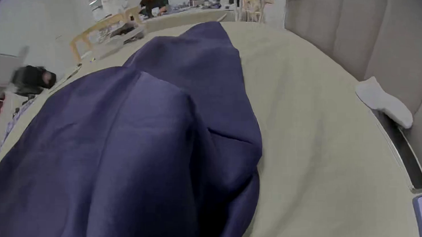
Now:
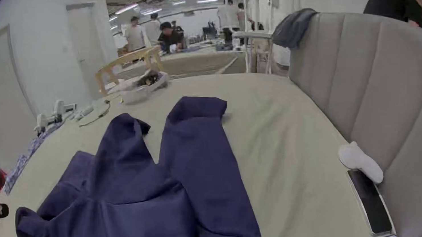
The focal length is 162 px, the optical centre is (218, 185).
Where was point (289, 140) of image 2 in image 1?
[293, 68]
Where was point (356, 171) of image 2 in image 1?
[378, 111]
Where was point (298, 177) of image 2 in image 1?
[314, 103]
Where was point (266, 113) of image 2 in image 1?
[261, 46]
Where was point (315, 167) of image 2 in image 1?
[332, 98]
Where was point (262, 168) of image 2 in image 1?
[262, 89]
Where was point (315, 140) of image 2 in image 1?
[325, 74]
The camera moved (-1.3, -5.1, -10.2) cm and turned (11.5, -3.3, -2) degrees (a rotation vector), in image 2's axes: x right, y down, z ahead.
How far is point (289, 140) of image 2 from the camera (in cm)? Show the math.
Match in image 1: (293, 68)
Lens distortion: too large to triangulate
Estimated depth: about 35.2 cm
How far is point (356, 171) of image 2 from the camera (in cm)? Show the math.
Match in image 1: (378, 111)
Lens distortion: too large to triangulate
Estimated depth: about 27.6 cm
